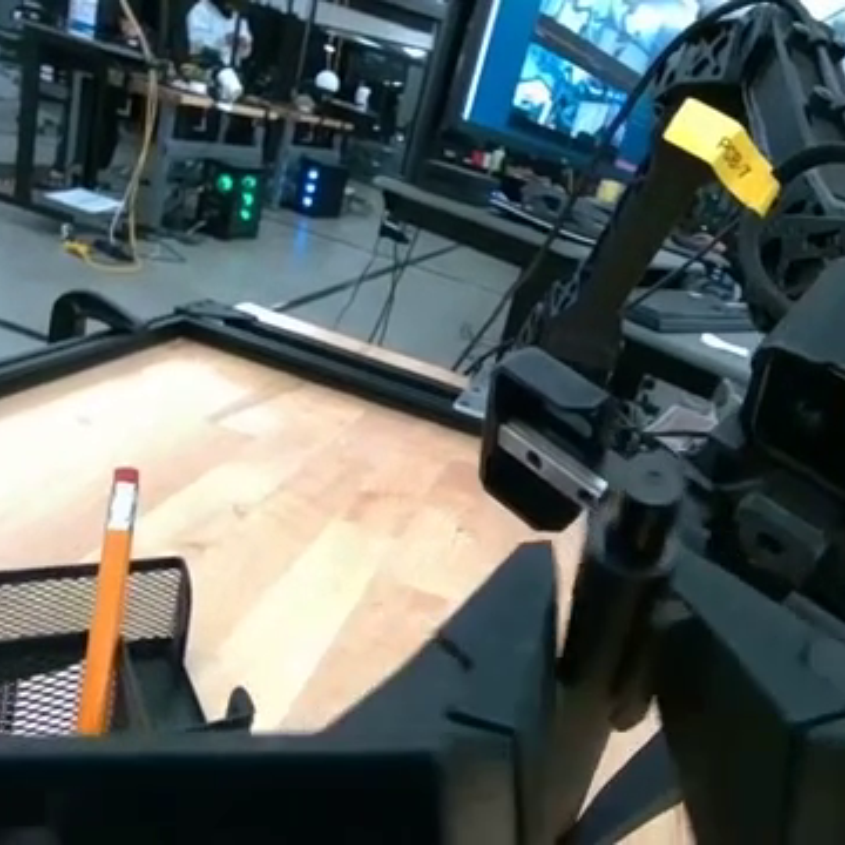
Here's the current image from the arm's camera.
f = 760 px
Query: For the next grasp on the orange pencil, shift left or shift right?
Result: left
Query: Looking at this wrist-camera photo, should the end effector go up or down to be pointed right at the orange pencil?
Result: down
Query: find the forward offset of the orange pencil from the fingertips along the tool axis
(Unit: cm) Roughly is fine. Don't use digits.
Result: eight centimetres
